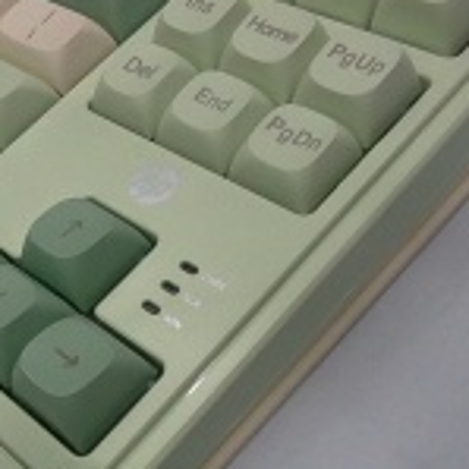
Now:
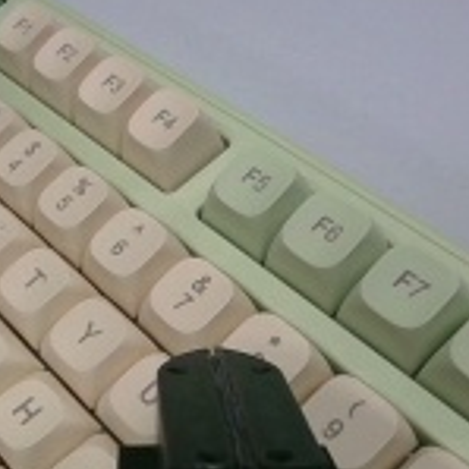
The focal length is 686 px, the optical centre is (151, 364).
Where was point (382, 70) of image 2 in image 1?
out of view
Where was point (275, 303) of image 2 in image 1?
out of view
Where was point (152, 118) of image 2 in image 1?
out of view
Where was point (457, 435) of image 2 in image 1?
out of view
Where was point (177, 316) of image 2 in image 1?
out of view
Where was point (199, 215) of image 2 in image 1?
out of view
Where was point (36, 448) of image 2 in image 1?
out of view
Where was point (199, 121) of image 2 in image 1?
out of view
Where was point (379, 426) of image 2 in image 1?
out of view
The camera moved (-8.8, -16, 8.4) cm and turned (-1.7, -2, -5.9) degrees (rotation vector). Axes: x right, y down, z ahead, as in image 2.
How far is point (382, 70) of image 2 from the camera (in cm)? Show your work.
Match in image 1: out of view, so can't triangulate
Depth by eye ≈ 20.6 cm
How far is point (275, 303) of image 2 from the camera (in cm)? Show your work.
Match in image 1: out of view, so can't triangulate
Depth by eye ≈ 13.2 cm
